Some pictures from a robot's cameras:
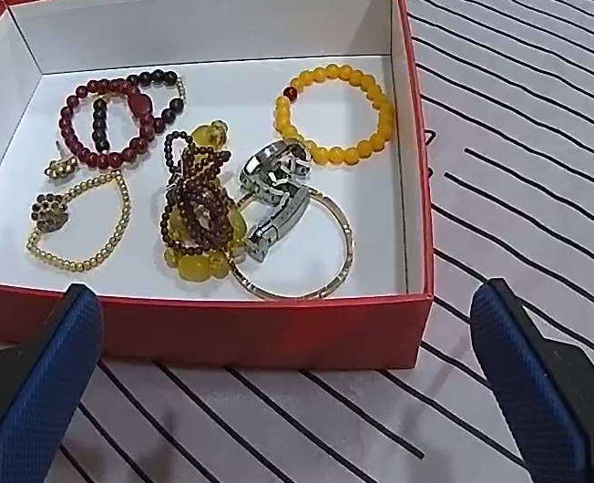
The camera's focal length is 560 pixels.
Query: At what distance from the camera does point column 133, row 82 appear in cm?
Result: 31.0
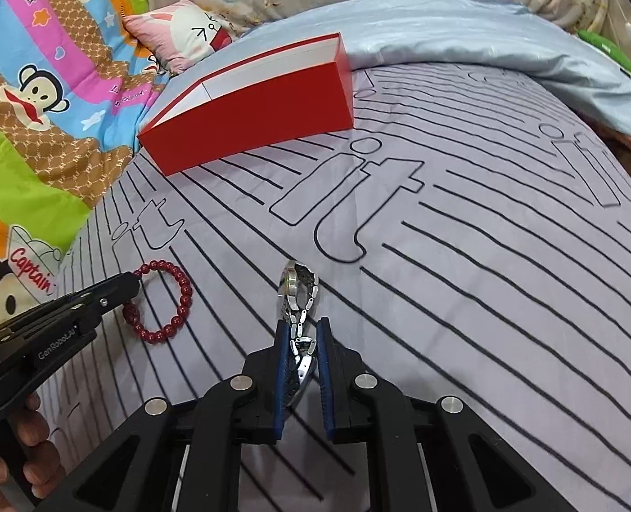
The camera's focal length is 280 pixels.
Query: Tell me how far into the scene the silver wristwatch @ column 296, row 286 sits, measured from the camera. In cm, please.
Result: 14.3
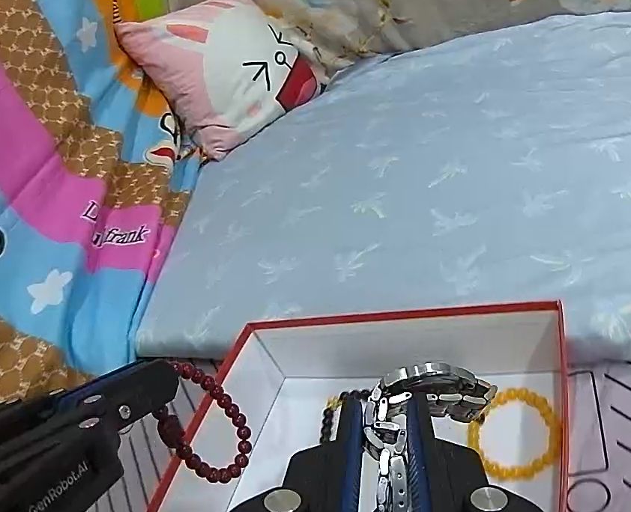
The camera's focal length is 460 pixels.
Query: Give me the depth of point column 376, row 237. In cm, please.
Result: 43.7
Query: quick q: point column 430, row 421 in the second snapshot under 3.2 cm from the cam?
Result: No
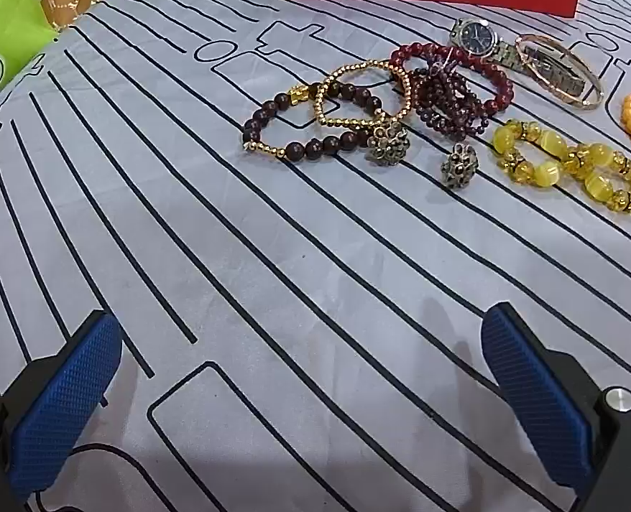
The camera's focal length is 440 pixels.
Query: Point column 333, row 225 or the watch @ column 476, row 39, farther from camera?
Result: watch @ column 476, row 39
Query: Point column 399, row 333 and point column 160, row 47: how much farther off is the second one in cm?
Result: 10.8
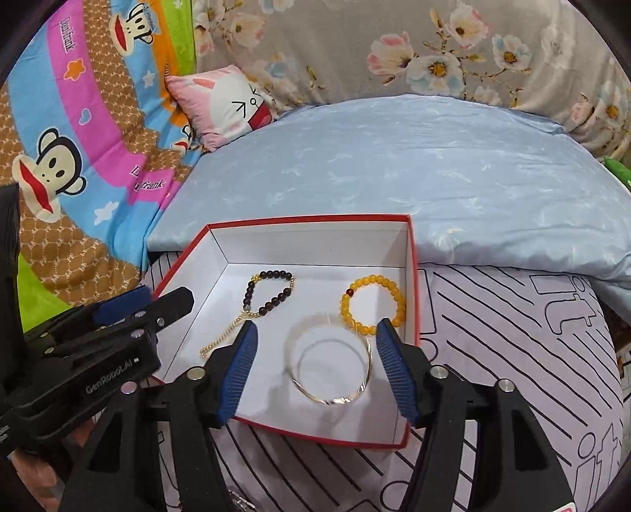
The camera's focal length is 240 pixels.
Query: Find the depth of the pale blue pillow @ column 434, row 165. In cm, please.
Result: 33.9
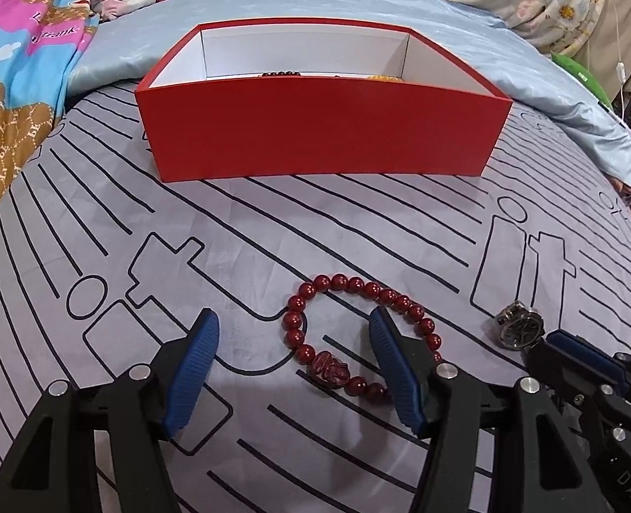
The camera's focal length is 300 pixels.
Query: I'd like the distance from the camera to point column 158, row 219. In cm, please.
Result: 15.4
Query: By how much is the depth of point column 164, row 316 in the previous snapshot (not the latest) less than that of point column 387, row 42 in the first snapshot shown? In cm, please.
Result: 18.0
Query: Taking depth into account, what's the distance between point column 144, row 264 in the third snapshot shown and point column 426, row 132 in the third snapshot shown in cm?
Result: 40.1
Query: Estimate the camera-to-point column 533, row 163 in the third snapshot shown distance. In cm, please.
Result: 43.9
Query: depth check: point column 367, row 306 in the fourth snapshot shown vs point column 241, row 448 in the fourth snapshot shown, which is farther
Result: point column 367, row 306 in the fourth snapshot shown
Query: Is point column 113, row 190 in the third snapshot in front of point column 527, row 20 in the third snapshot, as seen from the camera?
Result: Yes
